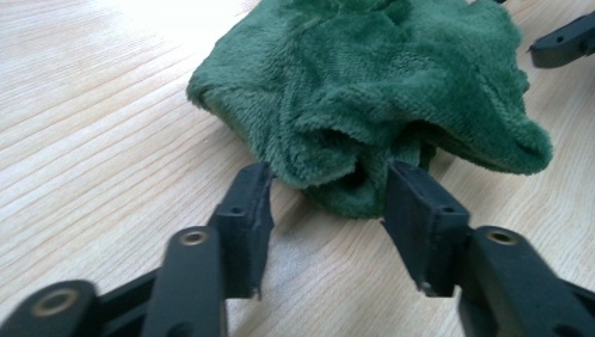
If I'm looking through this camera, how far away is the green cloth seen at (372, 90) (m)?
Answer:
0.092 m
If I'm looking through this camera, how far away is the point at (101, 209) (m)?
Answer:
0.128 m
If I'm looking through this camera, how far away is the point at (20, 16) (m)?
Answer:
0.183 m
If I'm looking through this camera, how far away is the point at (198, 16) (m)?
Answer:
0.202 m
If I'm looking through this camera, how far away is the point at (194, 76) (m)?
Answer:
0.119 m
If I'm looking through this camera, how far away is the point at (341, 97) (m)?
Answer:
0.091 m
